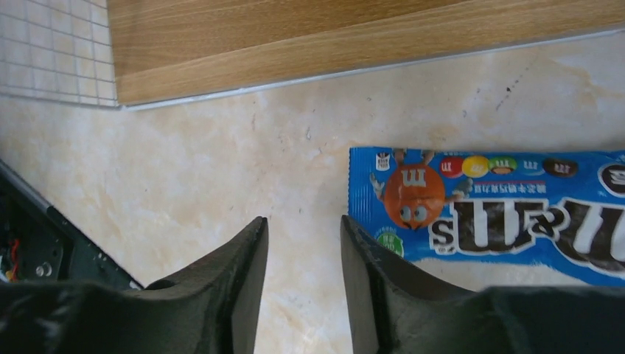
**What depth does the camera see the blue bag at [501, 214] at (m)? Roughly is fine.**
The camera's distance to the blue bag at [501, 214] comes out to 0.14 metres.

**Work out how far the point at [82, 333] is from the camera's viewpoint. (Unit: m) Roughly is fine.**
The distance between the lens and the point at [82, 333] is 0.03 metres.

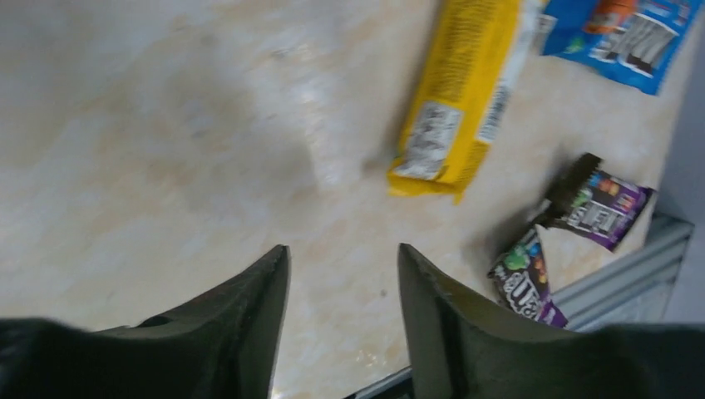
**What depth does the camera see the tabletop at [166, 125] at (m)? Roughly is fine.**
The camera's distance to the tabletop at [166, 125] comes out to 0.16 metres.

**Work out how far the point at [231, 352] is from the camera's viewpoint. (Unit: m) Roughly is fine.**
The distance between the lens and the point at [231, 352] is 0.07 metres.

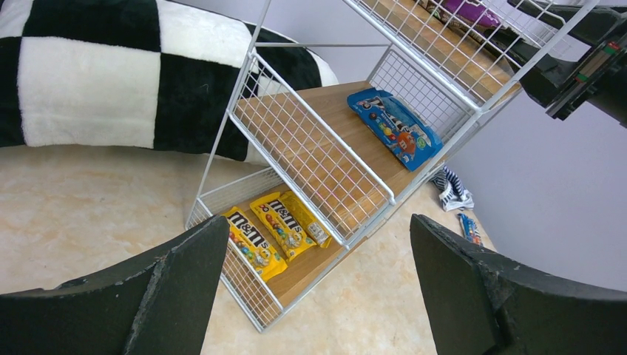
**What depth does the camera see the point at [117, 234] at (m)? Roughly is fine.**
The camera's distance to the point at [117, 234] comes out to 0.45 metres.

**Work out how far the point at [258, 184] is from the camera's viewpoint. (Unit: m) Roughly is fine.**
The distance between the lens and the point at [258, 184] is 0.62 metres.

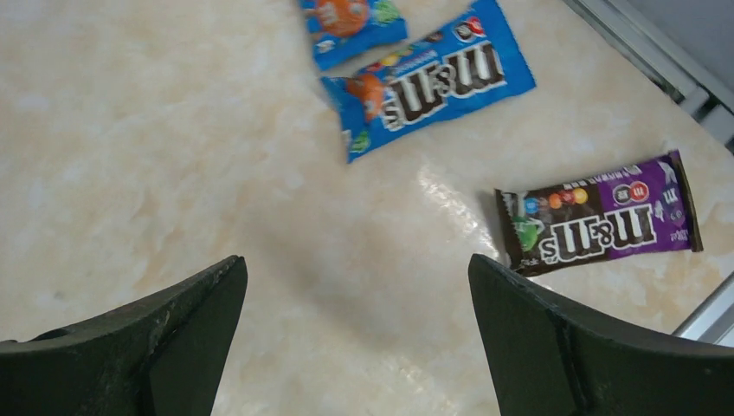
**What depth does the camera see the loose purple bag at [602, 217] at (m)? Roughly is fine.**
The camera's distance to the loose purple bag at [602, 217] comes out to 0.22 metres.

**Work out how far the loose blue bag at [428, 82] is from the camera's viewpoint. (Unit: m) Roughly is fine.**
The distance between the lens and the loose blue bag at [428, 82] is 0.22 metres.

